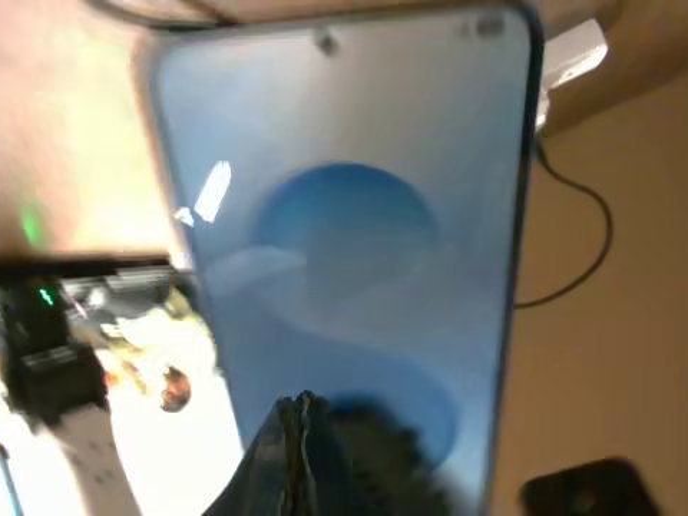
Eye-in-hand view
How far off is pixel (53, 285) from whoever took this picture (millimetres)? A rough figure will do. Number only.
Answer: 475
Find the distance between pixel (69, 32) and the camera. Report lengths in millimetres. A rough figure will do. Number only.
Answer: 195
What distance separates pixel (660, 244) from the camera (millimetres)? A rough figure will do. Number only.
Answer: 720
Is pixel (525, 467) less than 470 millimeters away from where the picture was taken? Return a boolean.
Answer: False
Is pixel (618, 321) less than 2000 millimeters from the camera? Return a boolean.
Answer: True
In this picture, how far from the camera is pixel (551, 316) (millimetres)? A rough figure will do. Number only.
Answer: 768
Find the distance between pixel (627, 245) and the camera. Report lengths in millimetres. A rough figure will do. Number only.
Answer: 736
